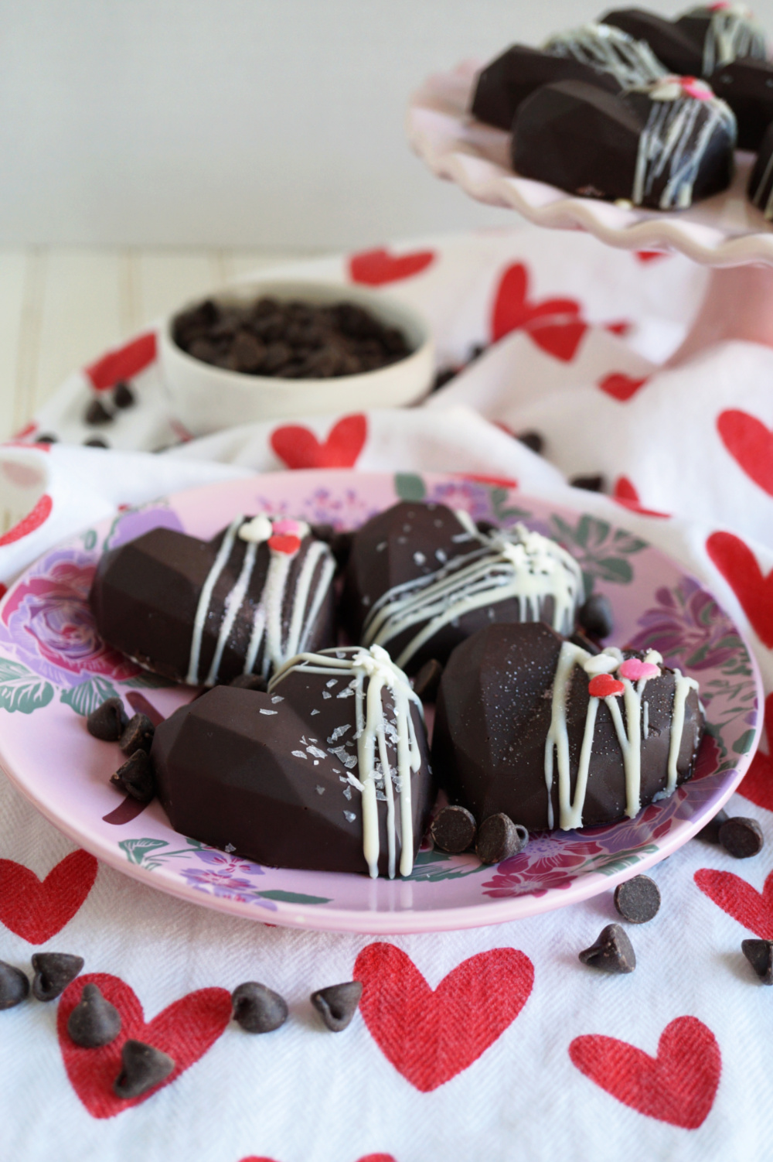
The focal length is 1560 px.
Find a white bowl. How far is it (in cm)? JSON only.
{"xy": [294, 395], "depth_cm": 54.2}
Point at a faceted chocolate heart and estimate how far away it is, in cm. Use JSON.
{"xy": [302, 766], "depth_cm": 38.3}
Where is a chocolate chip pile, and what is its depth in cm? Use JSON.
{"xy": [288, 338], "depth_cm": 56.9}
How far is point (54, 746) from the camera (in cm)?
40.1
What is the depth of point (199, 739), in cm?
38.9
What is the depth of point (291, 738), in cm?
38.8
